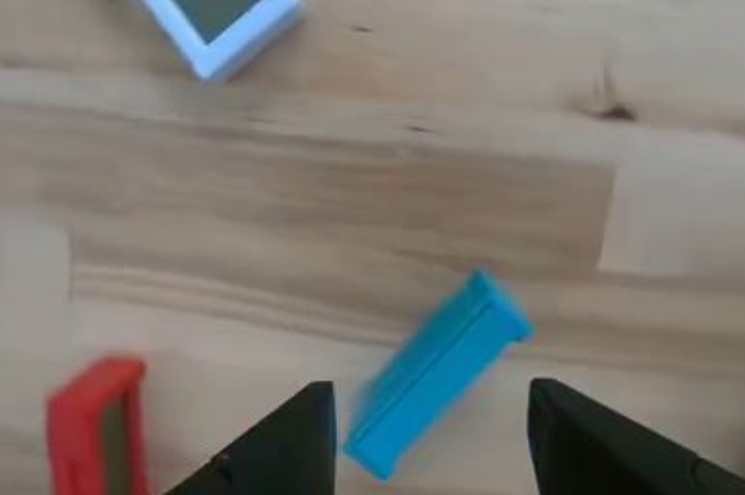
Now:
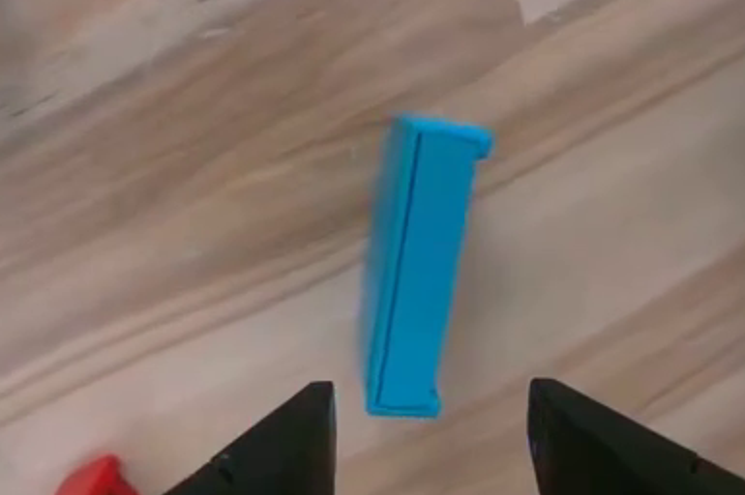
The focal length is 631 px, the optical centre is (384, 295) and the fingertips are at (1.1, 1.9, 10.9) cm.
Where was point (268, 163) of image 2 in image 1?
[380, 248]
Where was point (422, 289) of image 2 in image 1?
[432, 394]
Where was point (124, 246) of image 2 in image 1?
[255, 239]
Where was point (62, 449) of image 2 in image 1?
[113, 337]
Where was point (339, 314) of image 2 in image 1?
[359, 371]
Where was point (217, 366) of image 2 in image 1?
[254, 351]
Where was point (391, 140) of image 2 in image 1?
[466, 284]
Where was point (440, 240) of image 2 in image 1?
[461, 373]
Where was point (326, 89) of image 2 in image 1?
[446, 228]
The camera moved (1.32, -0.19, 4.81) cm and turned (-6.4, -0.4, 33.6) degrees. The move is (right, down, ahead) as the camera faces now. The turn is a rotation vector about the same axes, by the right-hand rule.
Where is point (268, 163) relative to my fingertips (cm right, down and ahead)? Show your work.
Same point in image 1: (380, 248)
Lens distortion: small
With the camera's turn undone = (380, 248) rotated by (6.4, 0.4, -33.6) degrees = (338, 189)
Disparity in x = 338 − 268 = 70 px
Pixels from centre = 338 − 384 = -46 px
Depth = (focal length × move right − pixels from centre × move ahead) ÷ disparity = (631 × 1.32 − (-46) × 4.81) ÷ 70 = (832.92 − (-221.26)) ÷ 70 = 1054.18 ÷ 70 = 15.1 cm
Right of the camera = (x − centre x) × depth ÷ focal length = (268 − 384) × 15.1 ÷ 631 = -2.8 cm
Down from the camera = (y − centre y) × depth ÷ focal length = (163 − 295) × 15.1 ÷ 631 = -3.2 cm
Offset = (right, down, depth) − fingertips = (-2.8, -3.2, 15.1) − (1.1, 1.9, 10.9) = (-3.9, -5.1, 4.2) cm
Between the fingers? no
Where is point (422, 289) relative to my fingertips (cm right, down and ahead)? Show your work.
Same point in image 1: (432, 394)
Lens distortion: small
With the camera's turn undone = (432, 394) rotated by (6.4, 0.4, -33.6) degrees = (462, 283)
Disparity in x = 462 − 422 = 40 px
Pixels from centre = 462 − 384 = 78 px
Depth = (focal length × move right − pixels from centre × move ahead) ÷ disparity = (631 × 1.32 − 78 × 4.81) ÷ 40 = (832.92 − 375.18) ÷ 40 = 457.74 ÷ 40 = 11.4 cm
Right of the camera = (x − centre x) × depth ÷ focal length = (422 − 384) × 11.4 ÷ 631 = 0.7 cm
Down from the camera = (y − centre y) × depth ÷ focal length = (289 − 295) × 11.4 ÷ 631 = -0.1 cm
Offset = (right, down, depth) − fingertips = (0.7, -0.1, 11.4) − (1.1, 1.9, 10.9) = (-0.4, -2.0, 0.5) cm
Between the fingers? maybe
